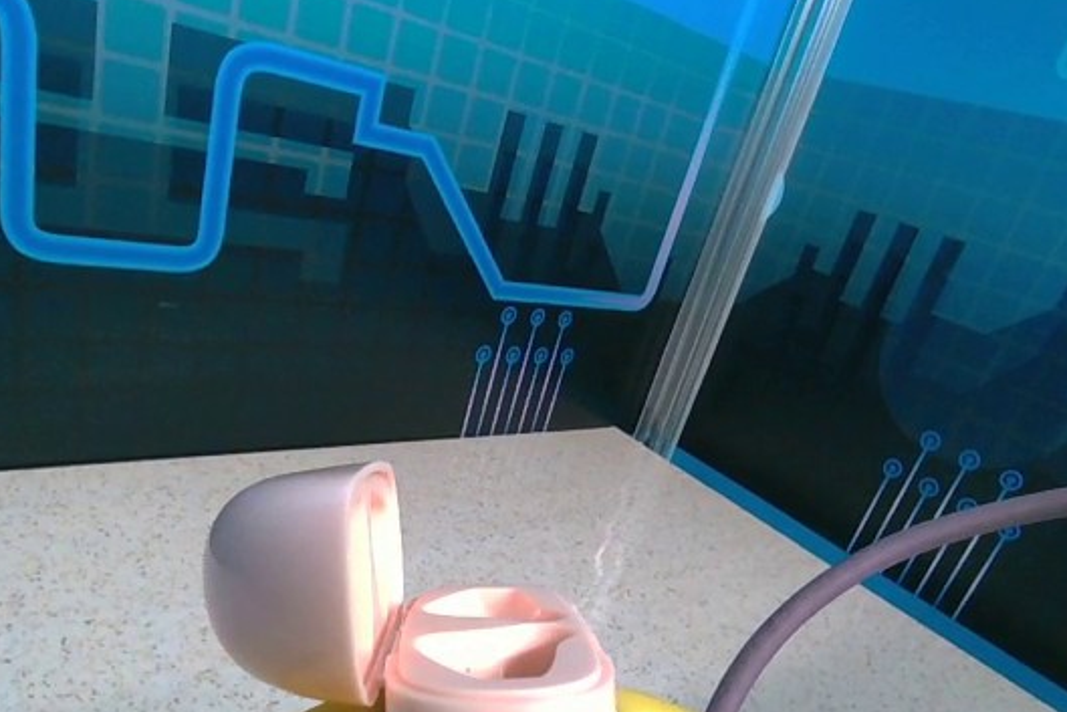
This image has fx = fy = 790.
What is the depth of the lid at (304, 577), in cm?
7.1
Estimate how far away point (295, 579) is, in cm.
6.6
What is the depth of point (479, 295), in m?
0.699
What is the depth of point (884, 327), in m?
0.743
